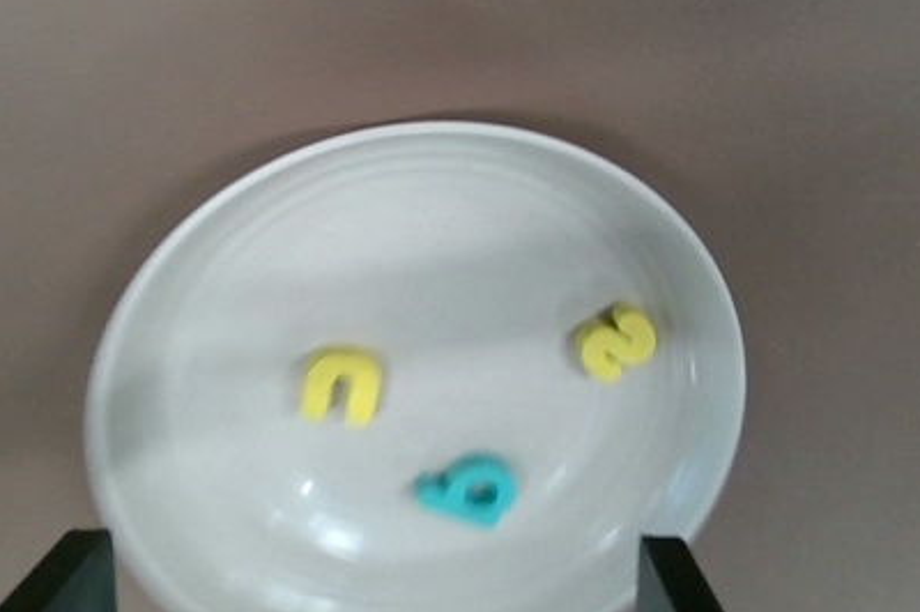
I'm wondering how far the teal foam b-shape @ (468, 491) is from the round cream-beige plate @ (440, 228).
Answer:
The segment joining the round cream-beige plate and the teal foam b-shape has a length of 0.097 meters.
Please report the distance between the lens and the round cream-beige plate.
Answer:
The distance between the lens and the round cream-beige plate is 0.270 meters.
If you measured the teal foam b-shape with a tape, what would you get along its longest side?
Answer:
Judging from the image, the teal foam b-shape is about 0.034 meters long.
